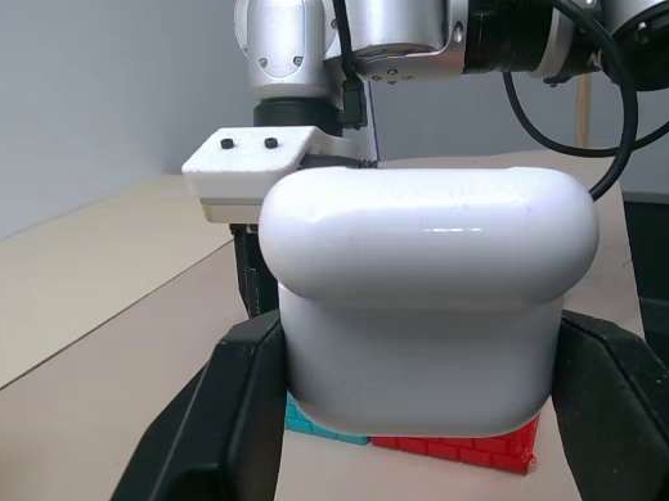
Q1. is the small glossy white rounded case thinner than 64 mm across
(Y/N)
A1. Y

